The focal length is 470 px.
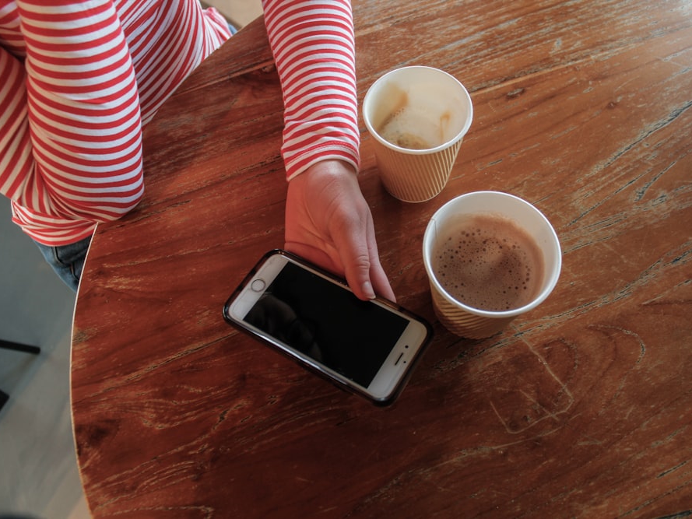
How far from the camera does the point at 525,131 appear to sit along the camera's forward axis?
23.9 inches

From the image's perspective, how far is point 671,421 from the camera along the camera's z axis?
47cm

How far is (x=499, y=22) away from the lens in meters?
0.68

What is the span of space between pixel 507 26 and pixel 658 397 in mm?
518

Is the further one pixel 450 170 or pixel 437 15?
pixel 437 15

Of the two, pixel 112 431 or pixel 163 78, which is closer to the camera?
pixel 112 431

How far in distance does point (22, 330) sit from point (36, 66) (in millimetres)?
1132

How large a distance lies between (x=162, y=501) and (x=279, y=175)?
1.29ft

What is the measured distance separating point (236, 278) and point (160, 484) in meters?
0.23

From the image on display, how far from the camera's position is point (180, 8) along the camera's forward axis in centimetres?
74

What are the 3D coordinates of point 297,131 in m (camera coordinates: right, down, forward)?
(-0.06, -0.16, 0.59)

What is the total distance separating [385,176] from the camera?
0.55 metres

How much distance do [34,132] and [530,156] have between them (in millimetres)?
619

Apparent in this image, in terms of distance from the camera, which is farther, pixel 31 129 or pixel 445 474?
pixel 31 129

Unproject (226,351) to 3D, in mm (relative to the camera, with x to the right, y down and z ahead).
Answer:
(-134, 103, 530)

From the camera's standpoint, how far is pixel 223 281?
0.56 meters

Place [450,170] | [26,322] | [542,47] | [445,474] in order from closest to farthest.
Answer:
1. [445,474]
2. [450,170]
3. [542,47]
4. [26,322]

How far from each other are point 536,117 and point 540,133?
0.03 metres

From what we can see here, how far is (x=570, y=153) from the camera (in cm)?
59

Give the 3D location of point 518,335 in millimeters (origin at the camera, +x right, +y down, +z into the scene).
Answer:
(187, 82, 511)

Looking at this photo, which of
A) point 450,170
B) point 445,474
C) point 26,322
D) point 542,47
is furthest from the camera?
point 26,322

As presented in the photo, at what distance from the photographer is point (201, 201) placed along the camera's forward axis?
609 millimetres

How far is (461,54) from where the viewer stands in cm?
66
